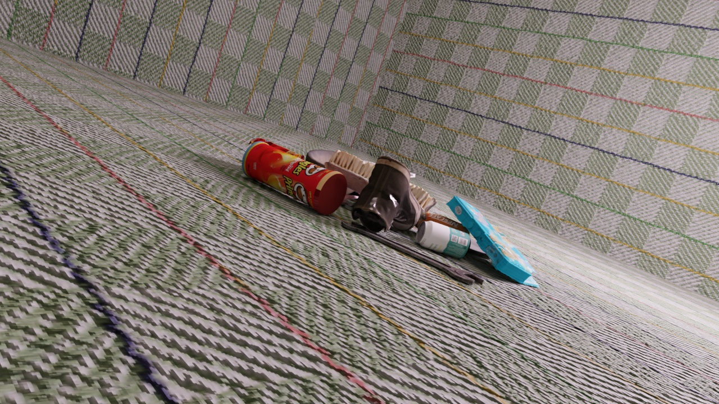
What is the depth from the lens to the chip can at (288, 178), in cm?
102.7
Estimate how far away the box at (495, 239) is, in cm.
110.5
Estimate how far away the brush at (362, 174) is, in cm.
116.0
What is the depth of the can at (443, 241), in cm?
103.5
